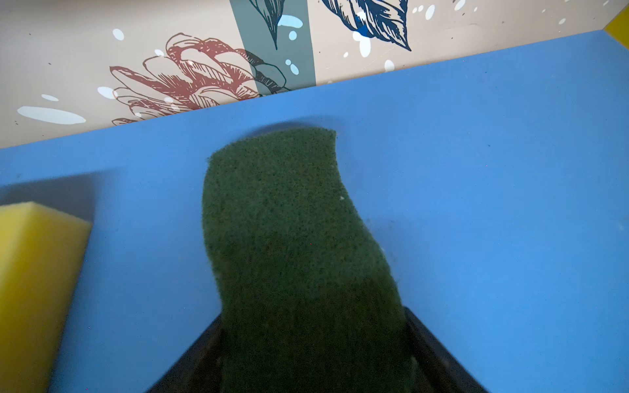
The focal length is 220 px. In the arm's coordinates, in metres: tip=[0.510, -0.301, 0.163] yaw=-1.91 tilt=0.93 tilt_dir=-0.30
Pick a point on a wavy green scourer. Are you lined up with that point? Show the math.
Wavy green scourer: pixel (282, 210)
Where the gripper would land, going straight down: (311, 319)
Error right in the image ~ -0.011 m
Error up in the image ~ 0.038 m
Image right, in the arm's axes = (cos(yaw), sin(yaw)) = (cos(-1.91), sin(-1.91)) = (-0.333, -0.943)
Image up, in the arm's axes = (-sin(yaw), cos(yaw)) = (0.943, -0.333)
Move = error right * image right + error up * image up = -0.011 * (-0.333, -0.943) + 0.038 * (0.943, -0.333) = (0.039, -0.002) m
Target = tip + move = (0.510, -0.301) + (0.039, -0.002) = (0.549, -0.303) m
Length of the move = sqrt(0.039**2 + (-0.002)**2) = 0.039 m
Lined up (within 0.02 m)? 0.039 >= 0.02, so no
